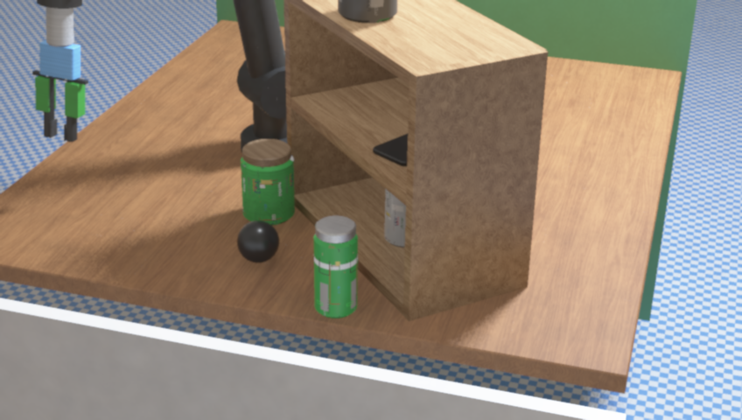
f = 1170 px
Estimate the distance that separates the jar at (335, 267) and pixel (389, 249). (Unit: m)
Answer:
My estimate is 0.20 m.
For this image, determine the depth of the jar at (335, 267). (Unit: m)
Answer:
That's 1.60 m.
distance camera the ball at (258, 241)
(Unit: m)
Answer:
1.74 m, roughly.
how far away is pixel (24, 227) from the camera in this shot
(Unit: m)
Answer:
Pixel (24, 227) sits about 1.87 m away.
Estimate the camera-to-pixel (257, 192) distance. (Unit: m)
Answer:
It's about 1.85 m away.
